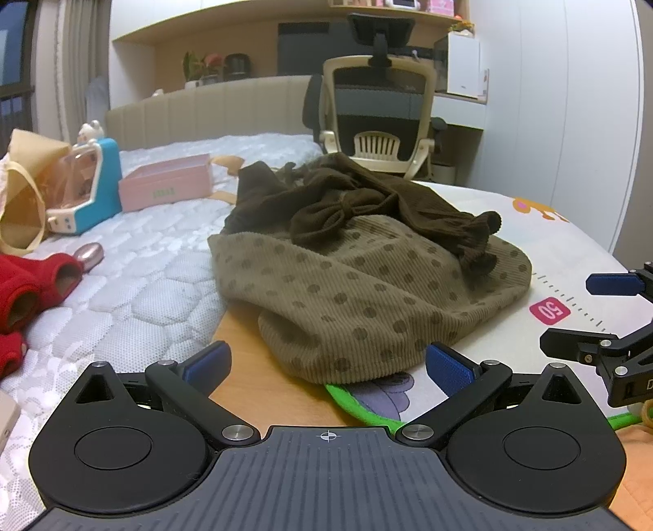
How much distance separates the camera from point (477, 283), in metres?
~0.29 m
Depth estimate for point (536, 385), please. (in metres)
~0.07 m
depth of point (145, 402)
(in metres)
~0.08 m
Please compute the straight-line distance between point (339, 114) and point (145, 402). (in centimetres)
~136 cm
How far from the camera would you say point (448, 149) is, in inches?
~77 in
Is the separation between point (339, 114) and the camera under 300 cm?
yes
